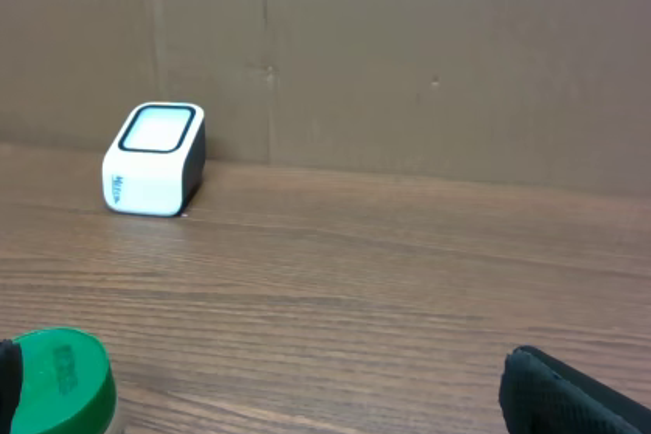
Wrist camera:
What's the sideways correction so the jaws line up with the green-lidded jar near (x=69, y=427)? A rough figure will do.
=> left by 8 cm
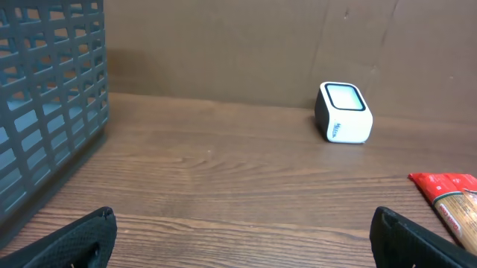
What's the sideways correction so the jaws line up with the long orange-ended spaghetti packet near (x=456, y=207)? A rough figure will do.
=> right by 29 cm
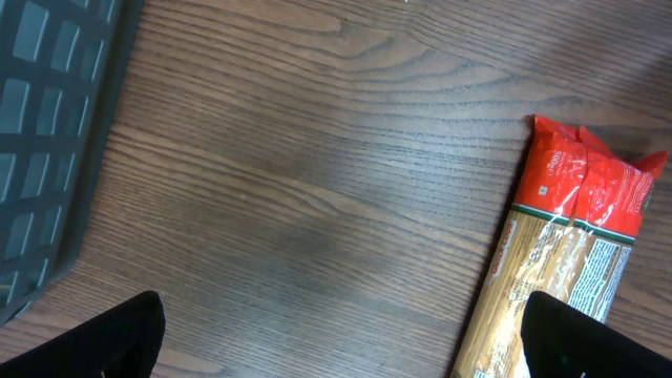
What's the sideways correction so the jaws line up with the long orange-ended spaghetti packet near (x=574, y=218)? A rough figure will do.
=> right by 16 cm
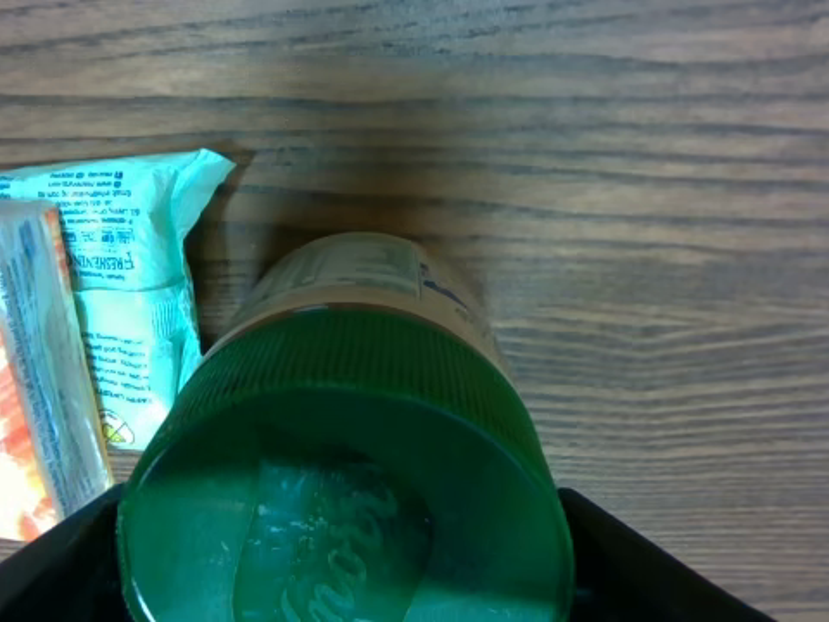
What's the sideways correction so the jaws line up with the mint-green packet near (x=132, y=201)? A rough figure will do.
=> left by 5 cm
